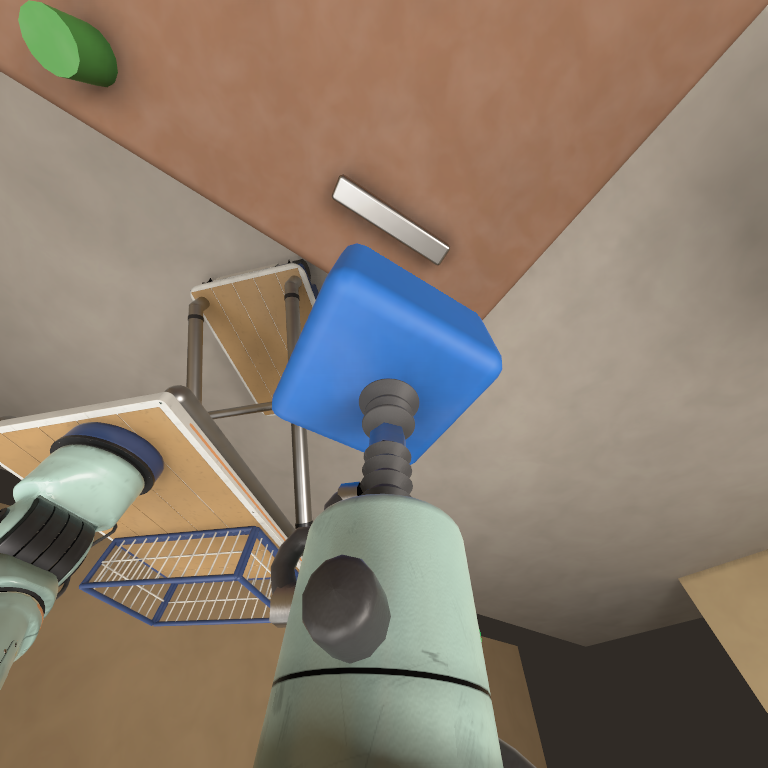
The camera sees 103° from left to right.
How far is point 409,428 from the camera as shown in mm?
113

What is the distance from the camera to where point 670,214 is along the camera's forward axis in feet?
3.80

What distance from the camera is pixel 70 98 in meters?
0.42

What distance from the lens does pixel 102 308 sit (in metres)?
1.48

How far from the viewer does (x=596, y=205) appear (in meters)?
1.15

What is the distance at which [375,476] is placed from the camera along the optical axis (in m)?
0.09

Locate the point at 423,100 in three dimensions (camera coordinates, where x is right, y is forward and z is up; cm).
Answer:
(5.3, 40.7, 37.9)

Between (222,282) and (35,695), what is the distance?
3175 mm

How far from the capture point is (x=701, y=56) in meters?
0.37

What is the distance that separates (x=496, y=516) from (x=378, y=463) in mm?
2697

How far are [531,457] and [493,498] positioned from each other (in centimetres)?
49.3

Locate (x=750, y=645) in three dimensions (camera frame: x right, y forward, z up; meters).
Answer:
(2.903, 2.413, -2.071)

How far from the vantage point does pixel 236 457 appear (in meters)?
0.68

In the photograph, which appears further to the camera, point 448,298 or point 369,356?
point 448,298

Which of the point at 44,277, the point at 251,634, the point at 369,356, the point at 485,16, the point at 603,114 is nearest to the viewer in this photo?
the point at 369,356

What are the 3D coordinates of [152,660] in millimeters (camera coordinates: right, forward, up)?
(-1868, 2458, -2231)

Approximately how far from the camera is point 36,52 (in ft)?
1.15

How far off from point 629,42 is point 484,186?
207 millimetres

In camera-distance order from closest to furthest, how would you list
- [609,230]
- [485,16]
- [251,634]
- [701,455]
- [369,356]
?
[369,356] < [485,16] < [609,230] < [701,455] < [251,634]

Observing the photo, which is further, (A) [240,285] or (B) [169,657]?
(B) [169,657]

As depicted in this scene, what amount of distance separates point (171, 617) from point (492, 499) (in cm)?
296.2

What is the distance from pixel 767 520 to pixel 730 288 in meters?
2.26
